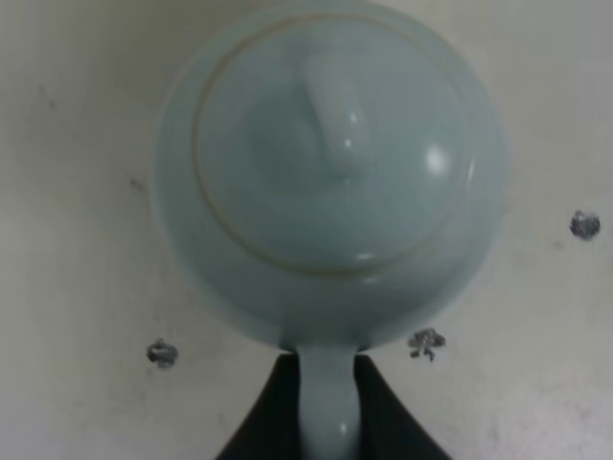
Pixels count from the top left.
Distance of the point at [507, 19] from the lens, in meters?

Depth: 0.196m.

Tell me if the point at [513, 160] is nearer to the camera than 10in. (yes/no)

yes

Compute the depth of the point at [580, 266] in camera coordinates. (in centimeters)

It's 20.3cm away.

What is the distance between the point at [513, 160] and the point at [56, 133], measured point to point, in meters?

That's roughly 0.167m.

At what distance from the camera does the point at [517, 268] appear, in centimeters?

About 20.6cm from the camera.

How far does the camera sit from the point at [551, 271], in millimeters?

205mm, roughly.

